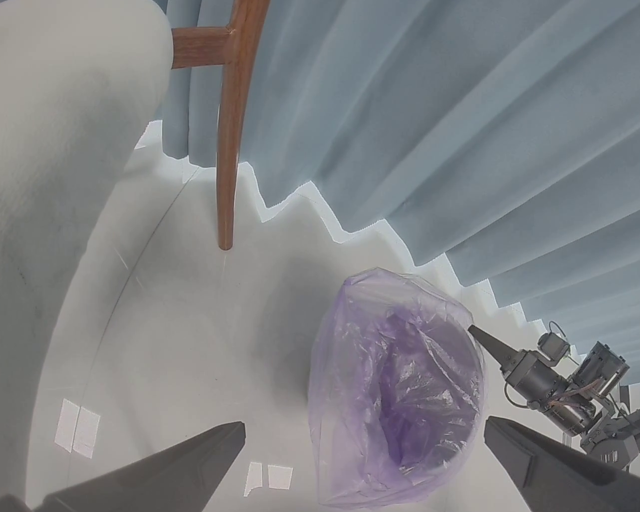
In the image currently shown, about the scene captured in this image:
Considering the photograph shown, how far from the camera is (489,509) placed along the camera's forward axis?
0.409 m

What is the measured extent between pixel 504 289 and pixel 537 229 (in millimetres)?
295

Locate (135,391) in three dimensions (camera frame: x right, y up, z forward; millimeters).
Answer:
(-317, -210, 350)

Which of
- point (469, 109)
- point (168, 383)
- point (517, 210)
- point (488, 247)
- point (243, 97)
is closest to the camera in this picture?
point (243, 97)

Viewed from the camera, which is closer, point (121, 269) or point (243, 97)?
point (243, 97)

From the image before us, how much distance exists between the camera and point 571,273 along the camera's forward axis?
492 mm

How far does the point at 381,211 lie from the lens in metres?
0.590

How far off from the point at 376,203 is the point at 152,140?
554 mm

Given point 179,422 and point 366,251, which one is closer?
point 179,422

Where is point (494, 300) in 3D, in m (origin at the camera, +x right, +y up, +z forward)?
(0.573, -0.134, 0.726)

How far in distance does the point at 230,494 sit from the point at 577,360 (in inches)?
62.78

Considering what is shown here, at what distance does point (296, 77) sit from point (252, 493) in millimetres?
665

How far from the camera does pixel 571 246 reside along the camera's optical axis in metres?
0.475

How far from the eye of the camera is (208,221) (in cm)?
53.3

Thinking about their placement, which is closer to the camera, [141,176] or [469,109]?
[469,109]

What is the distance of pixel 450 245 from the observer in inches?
21.90

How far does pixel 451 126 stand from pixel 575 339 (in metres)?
1.179

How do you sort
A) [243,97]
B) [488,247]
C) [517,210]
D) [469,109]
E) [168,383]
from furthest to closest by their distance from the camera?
1. [488,247]
2. [517,210]
3. [168,383]
4. [469,109]
5. [243,97]

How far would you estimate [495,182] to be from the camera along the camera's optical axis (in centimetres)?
41.9

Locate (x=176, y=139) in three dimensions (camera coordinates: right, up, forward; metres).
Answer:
(-0.283, 0.232, 0.470)

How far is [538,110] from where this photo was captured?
30.7cm

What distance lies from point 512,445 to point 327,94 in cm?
45.3

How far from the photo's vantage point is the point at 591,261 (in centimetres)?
43.8
